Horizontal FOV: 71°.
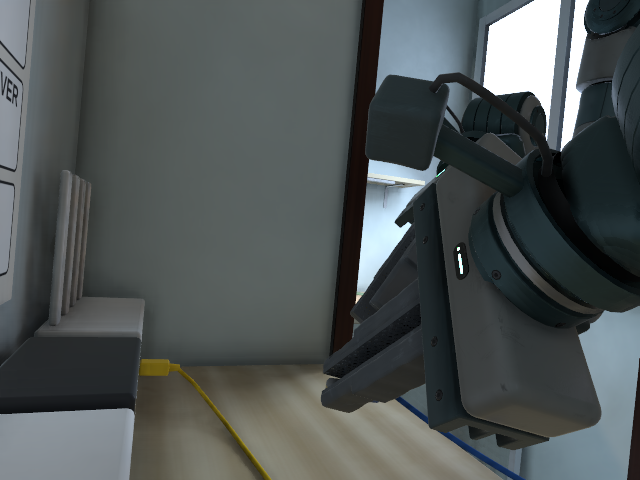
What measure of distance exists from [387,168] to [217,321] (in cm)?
174.8

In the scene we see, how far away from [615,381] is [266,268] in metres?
1.47

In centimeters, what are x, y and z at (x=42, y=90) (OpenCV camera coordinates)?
(-22.2, -12.0, 35.9)

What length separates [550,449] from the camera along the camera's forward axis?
5.691ft

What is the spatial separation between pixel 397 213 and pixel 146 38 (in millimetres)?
1804

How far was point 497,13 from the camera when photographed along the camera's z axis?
2.16 meters

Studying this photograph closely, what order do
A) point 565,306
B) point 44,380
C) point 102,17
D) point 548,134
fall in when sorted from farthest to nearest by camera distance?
1. point 548,134
2. point 102,17
3. point 44,380
4. point 565,306

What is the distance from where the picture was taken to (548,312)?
0.17 m

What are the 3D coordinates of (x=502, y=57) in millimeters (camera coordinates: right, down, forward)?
(870, -870, 2137)

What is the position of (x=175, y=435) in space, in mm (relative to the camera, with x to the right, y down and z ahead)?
(-125, 169, 387)

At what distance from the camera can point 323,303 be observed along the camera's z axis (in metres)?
0.65

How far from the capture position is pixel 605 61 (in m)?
0.65

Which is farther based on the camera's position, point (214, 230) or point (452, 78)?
point (214, 230)

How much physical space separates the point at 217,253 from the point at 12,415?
0.40 meters

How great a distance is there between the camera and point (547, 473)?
173.9cm

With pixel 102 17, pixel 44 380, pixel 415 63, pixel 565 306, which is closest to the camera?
pixel 565 306

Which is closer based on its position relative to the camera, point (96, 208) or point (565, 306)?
point (565, 306)

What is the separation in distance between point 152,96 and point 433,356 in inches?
19.81

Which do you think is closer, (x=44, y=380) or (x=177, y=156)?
(x=44, y=380)

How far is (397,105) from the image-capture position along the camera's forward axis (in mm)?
146

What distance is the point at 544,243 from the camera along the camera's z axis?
6.08 inches

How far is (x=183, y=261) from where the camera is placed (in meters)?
0.58

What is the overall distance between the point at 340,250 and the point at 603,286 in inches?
20.00
